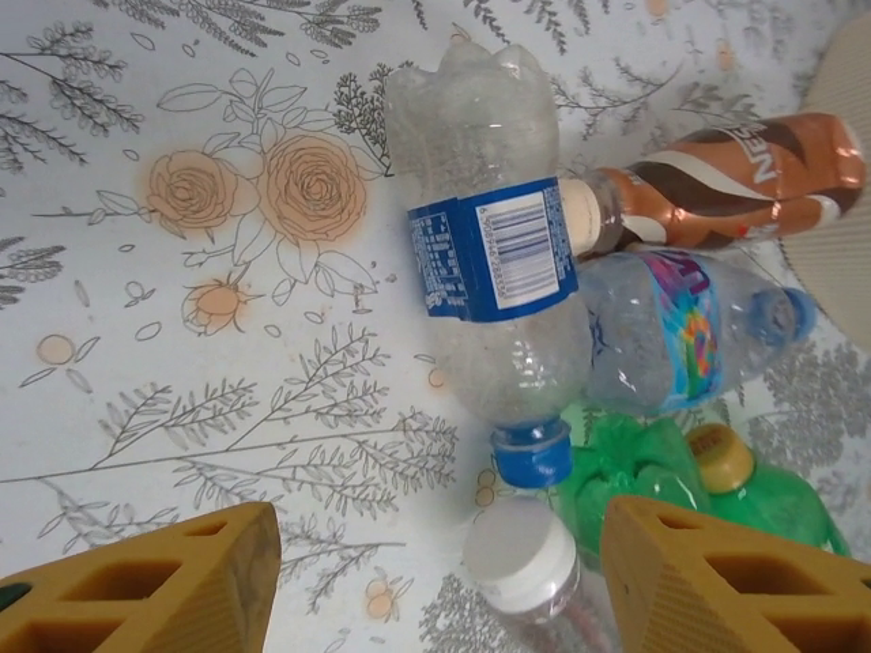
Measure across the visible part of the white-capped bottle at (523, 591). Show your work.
Real span ≈ 3.6 cm
Edge pixels: (492, 607), (580, 563)
Apparent span = √((580 − 492)² + (607 − 563)²) = 98 px
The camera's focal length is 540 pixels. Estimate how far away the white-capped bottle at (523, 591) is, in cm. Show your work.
Distance = focal length × real span / apparent span = 540 × 3.6 / 98 = 19.8 cm
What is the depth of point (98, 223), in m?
0.167
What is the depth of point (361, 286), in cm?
20.7
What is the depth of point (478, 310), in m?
0.179
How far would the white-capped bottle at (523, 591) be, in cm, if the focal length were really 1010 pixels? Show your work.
Distance = focal length × real span / apparent span = 1010 × 3.6 / 98 = 37.1 cm
